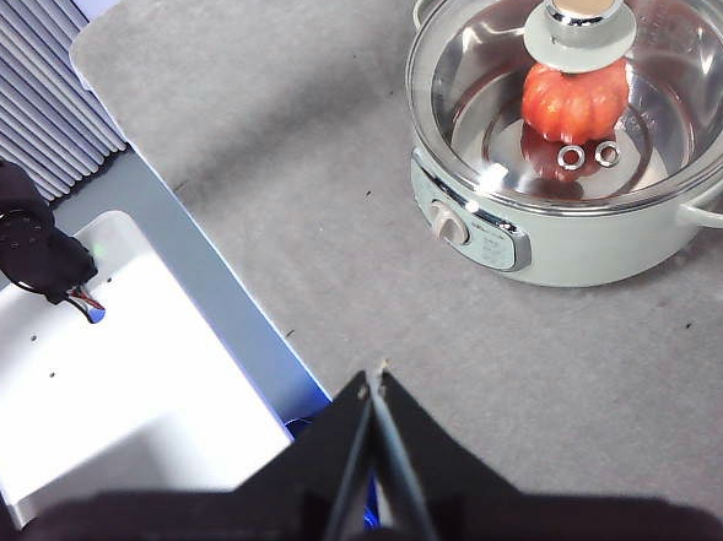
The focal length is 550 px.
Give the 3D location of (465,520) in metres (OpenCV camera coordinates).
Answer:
(0.011, 0.026, 0.057)

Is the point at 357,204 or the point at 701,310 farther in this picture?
the point at 357,204

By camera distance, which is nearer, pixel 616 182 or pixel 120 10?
pixel 616 182

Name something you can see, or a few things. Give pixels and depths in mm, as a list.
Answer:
- lid (658, 71): 450 mm
- white panel (118, 390): 527 mm
- pot (560, 237): 368 mm
- orange pumpkin (575, 102): 417 mm

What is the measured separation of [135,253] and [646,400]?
501 millimetres

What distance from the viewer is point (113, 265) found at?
591 millimetres

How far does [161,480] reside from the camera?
0.48m

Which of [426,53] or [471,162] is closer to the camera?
[426,53]

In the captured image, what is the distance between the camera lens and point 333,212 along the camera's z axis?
0.55 meters

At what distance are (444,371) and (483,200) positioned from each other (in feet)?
0.52

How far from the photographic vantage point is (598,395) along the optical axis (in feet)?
1.39

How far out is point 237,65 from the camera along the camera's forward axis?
0.66 metres

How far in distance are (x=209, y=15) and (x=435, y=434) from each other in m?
0.74

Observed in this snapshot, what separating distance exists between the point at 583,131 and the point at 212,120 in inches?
15.87

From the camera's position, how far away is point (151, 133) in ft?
2.12

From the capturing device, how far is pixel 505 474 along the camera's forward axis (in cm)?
41.7

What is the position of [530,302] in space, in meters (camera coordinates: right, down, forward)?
(0.144, 0.027, 0.467)

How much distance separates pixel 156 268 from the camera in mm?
578
